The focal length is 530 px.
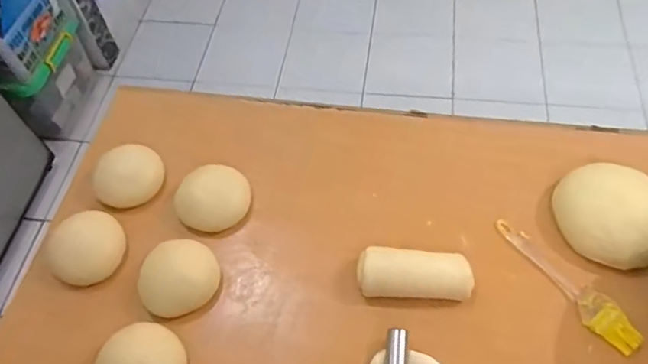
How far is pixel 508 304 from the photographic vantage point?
0.637 metres

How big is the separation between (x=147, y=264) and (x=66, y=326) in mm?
115

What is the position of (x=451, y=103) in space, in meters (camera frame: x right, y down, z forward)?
(0.421, -0.258, 1.757)

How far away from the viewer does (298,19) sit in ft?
6.585

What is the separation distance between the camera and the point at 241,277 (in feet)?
2.209

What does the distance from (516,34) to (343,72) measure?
648 millimetres

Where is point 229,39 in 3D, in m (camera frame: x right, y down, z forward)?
(-0.354, -0.535, 2.004)

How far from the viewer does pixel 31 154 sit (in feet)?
6.123

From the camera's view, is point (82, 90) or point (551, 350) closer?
point (551, 350)

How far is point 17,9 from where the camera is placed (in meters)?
1.428

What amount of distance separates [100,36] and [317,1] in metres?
0.792

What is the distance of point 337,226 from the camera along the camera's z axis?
71.0 centimetres

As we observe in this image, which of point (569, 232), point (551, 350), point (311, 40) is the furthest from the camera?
point (311, 40)

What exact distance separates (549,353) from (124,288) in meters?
0.518

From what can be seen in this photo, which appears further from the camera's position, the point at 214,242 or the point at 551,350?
the point at 214,242

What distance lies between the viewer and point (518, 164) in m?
0.732

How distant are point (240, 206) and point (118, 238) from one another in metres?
0.159

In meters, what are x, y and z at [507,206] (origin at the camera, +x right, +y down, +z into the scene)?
(0.241, 0.033, 0.701)

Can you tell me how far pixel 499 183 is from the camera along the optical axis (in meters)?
0.720

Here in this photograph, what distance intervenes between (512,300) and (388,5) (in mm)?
1598

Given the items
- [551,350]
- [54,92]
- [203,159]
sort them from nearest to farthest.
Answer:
1. [551,350]
2. [203,159]
3. [54,92]

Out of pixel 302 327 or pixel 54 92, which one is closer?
pixel 302 327

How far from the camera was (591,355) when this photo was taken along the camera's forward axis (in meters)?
0.593
